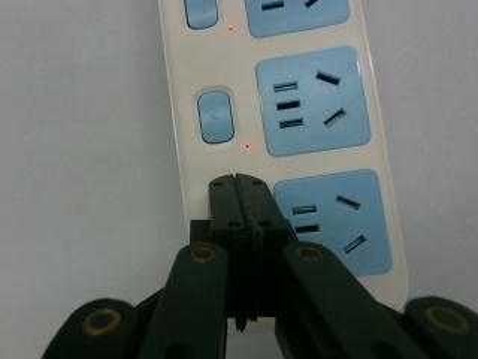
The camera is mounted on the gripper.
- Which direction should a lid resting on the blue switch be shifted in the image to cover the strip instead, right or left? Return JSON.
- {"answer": "right"}
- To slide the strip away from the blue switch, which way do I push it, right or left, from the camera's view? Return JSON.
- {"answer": "right"}
